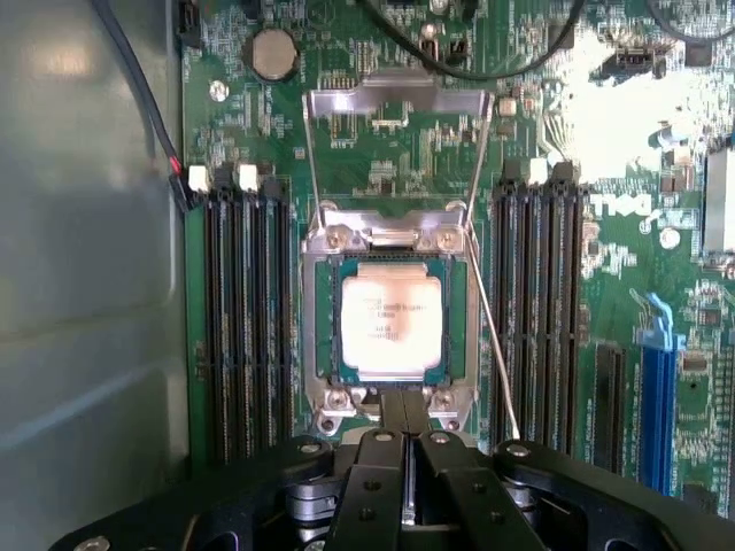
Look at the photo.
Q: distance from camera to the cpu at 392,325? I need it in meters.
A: That's 0.193 meters.
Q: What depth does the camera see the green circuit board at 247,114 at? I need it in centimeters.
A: 19.7 centimeters.
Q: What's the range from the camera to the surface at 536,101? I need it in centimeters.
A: Estimated at 19.4 centimeters.
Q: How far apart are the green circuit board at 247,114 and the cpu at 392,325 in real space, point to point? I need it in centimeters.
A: Roughly 11.2 centimeters.
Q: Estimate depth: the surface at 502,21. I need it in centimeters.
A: Close to 19.2 centimeters.
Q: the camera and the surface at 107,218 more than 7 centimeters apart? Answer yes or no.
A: Yes
